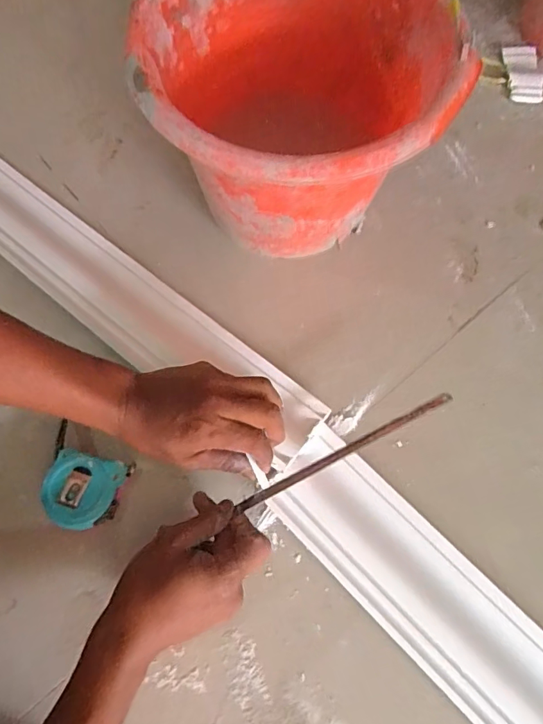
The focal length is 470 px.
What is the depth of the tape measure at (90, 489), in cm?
42.4
